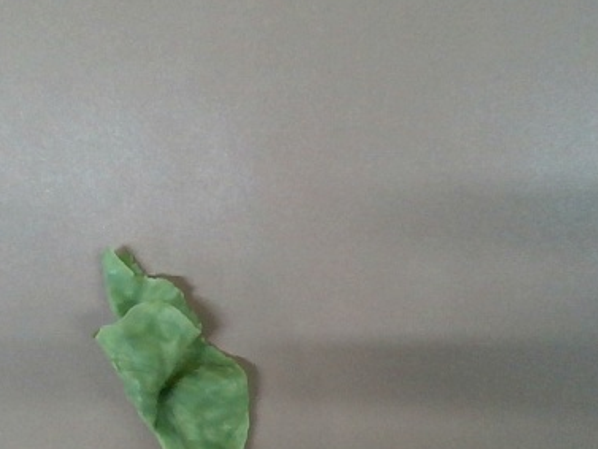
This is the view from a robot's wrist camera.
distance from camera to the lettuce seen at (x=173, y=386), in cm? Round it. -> 31 cm
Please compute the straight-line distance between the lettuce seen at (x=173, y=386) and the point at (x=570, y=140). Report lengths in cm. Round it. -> 23 cm
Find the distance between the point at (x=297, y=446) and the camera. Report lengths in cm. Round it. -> 33 cm
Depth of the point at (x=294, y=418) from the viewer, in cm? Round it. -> 33 cm
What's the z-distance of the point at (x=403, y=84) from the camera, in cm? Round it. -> 32 cm
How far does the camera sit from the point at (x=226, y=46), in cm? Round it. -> 32 cm
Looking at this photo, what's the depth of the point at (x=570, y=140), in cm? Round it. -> 32 cm
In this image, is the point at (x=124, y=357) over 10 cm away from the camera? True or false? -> true
